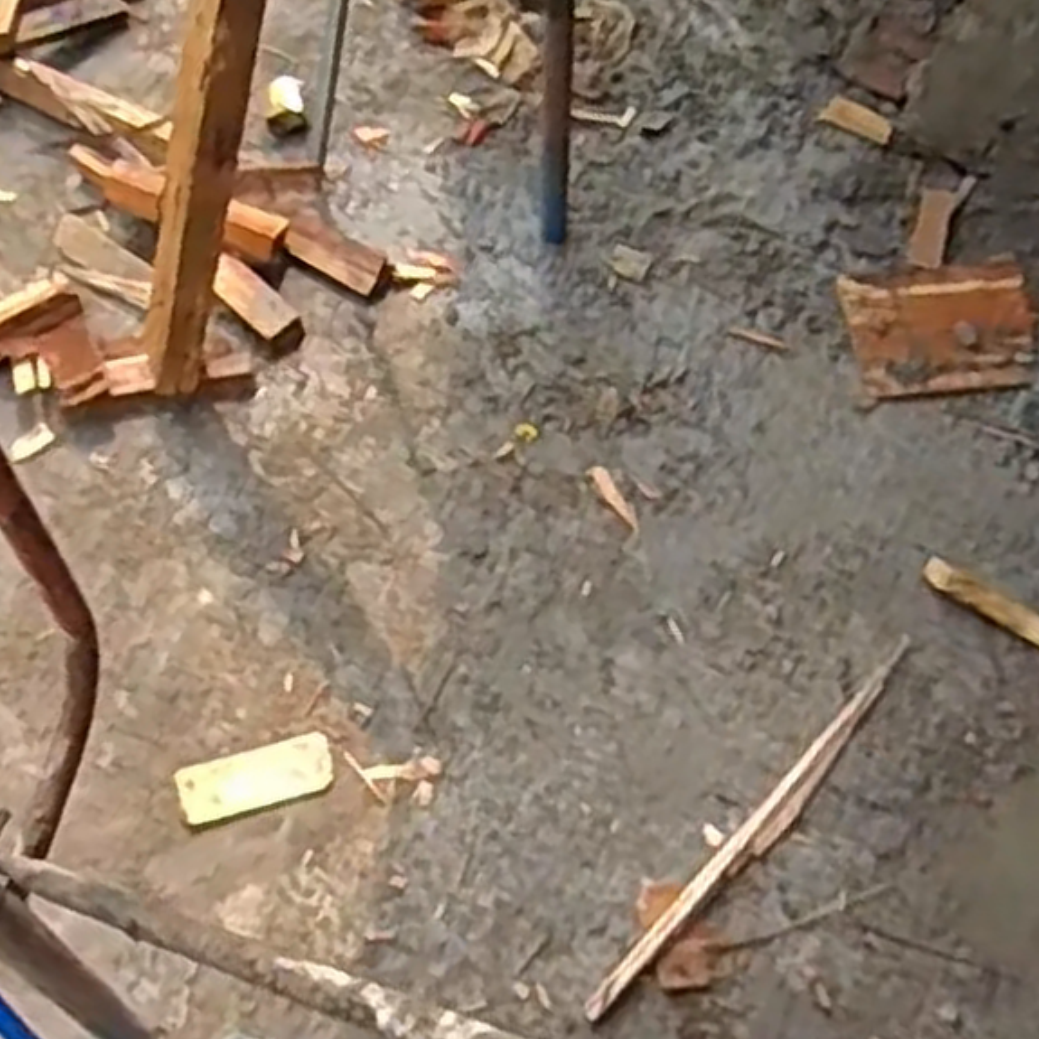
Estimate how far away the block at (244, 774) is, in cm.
149.9
